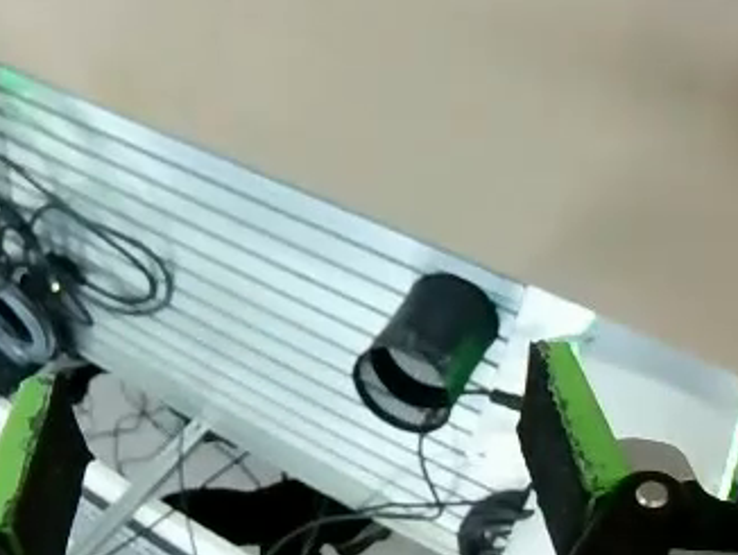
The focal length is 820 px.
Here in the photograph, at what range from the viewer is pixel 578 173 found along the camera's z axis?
0.39 m

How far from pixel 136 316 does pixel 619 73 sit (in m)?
0.64

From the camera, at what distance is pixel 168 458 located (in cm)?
88.9

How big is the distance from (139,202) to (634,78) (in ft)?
1.78

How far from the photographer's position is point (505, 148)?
0.40 m

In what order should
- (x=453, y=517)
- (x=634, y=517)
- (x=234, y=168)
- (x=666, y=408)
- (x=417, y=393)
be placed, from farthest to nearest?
(x=453, y=517) → (x=234, y=168) → (x=417, y=393) → (x=666, y=408) → (x=634, y=517)

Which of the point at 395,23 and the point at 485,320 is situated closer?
the point at 395,23

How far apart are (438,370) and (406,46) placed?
27.1cm

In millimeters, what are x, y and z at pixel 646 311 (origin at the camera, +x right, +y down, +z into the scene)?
(144, 19, 411)

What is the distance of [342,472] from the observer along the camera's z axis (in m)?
0.86

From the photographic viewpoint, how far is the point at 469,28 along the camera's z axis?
36.7 centimetres

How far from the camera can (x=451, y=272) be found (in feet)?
2.12

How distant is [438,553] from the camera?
88.4cm

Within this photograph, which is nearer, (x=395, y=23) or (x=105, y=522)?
(x=395, y=23)

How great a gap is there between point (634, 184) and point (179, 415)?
709mm

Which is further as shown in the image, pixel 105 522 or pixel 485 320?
pixel 105 522

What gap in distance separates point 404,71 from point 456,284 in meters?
0.27

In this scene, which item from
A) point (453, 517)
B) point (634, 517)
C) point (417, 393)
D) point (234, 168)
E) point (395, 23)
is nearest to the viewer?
point (634, 517)

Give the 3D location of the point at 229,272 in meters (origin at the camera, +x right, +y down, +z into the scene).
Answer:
(-0.130, -0.003, 0.765)

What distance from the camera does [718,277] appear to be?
0.38 m

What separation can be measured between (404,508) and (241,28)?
1.860 feet

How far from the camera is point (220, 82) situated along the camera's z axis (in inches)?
17.80

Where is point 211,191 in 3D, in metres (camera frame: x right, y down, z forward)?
(-0.138, -0.075, 0.713)
